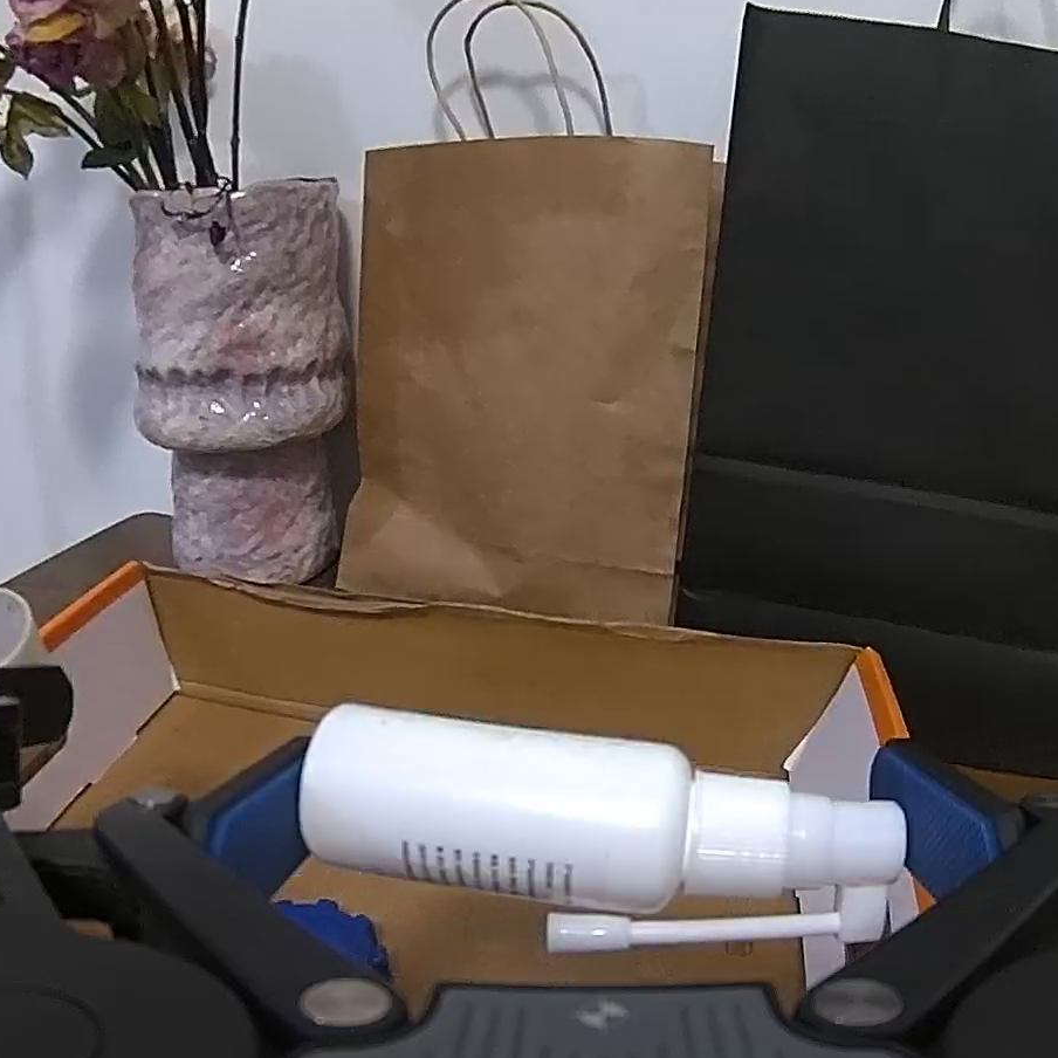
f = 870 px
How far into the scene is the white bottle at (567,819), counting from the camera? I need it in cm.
11.2
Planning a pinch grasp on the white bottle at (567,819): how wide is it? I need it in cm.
2.4
